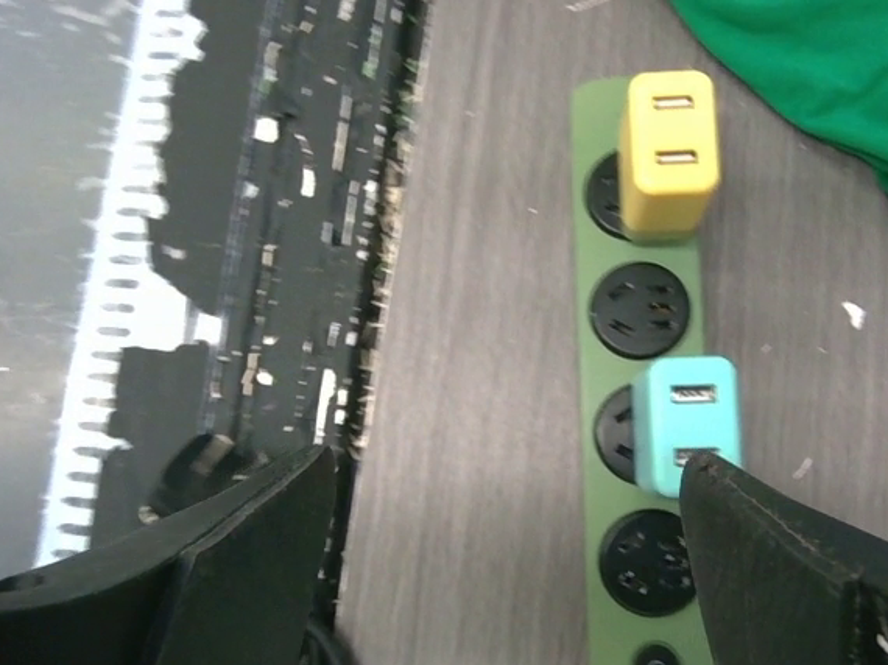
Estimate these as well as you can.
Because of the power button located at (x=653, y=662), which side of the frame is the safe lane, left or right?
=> Left.
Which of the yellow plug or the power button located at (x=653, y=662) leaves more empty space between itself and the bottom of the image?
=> The yellow plug.
